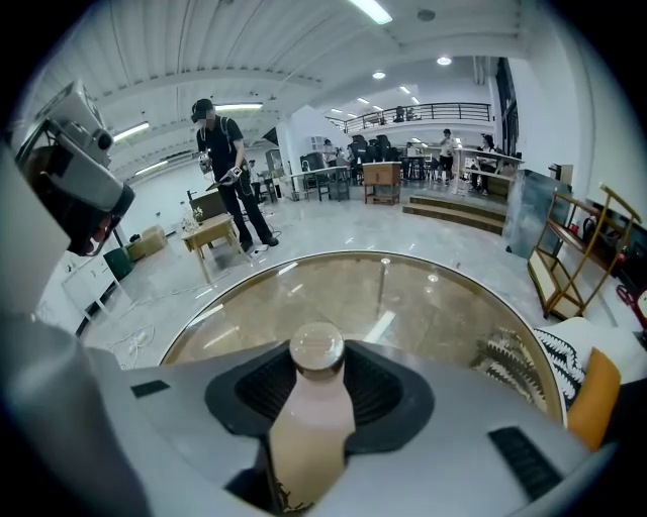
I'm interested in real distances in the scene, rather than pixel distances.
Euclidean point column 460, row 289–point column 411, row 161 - 522.2 cm
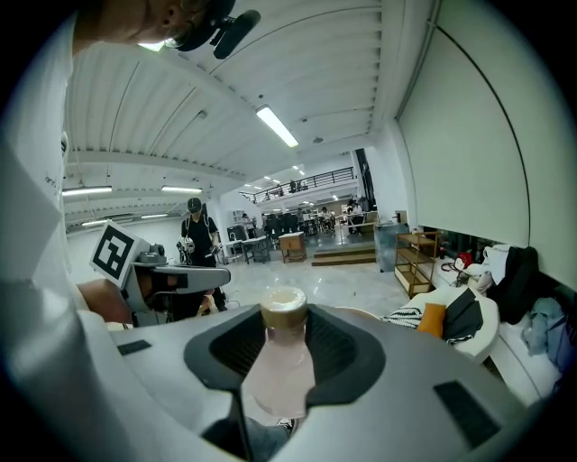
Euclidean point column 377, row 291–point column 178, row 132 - 373.8 cm
